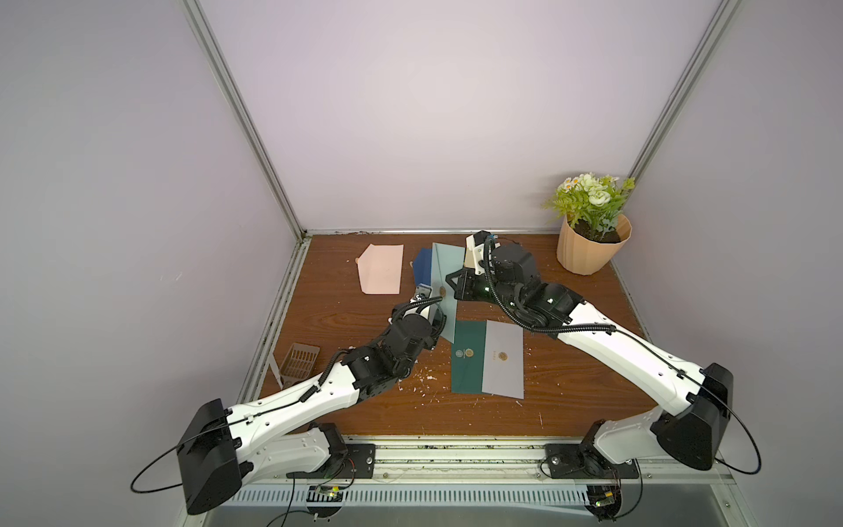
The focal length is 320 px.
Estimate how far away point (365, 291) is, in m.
1.061
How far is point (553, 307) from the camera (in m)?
0.515
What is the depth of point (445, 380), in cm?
87.3
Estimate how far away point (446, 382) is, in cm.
86.9
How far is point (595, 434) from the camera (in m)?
0.656
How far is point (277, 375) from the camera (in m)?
0.881
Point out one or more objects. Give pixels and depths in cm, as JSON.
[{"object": "pink envelope", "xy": [380, 266], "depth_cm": 112.9}, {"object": "ribbed terracotta plant pot", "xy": [580, 254], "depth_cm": 100.9}, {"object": "green plant white flowers", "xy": [592, 201], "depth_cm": 89.7}]
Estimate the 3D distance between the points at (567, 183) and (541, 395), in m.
0.584
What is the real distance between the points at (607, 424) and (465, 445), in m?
0.329
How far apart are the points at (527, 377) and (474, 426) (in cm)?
19.8
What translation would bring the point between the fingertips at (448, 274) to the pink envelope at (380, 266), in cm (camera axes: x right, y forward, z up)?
-22.0, 40.1, 1.0
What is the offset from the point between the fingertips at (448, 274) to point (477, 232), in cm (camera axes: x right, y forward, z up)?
5.9, -6.4, 9.1
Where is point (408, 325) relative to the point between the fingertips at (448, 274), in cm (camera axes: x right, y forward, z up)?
-7.7, -16.2, -8.2
